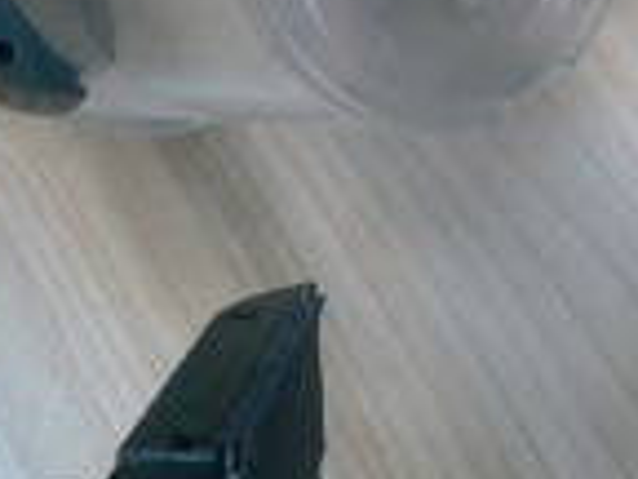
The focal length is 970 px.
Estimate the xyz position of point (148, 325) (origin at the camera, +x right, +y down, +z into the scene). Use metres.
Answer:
(-0.038, 0.020, 0.223)

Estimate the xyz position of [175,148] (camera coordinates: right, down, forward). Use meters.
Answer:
(-0.034, -0.021, 0.241)

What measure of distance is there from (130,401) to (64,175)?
5.8cm

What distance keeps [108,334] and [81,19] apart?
73 millimetres

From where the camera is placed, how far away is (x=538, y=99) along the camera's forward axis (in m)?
0.24

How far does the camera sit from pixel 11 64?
0.15m

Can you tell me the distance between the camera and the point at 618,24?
250mm

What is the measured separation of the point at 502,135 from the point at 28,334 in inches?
4.74

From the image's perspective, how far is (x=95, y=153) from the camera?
241 mm

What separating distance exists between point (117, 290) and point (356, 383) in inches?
2.31

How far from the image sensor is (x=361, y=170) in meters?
0.24

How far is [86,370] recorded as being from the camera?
22.0 cm

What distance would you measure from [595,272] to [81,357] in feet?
0.39

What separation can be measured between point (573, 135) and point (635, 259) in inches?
1.41

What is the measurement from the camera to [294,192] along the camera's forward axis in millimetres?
235

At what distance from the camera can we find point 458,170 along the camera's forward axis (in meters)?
0.23

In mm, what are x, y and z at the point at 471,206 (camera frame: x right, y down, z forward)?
(37, -8, 231)

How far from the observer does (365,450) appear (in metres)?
0.21
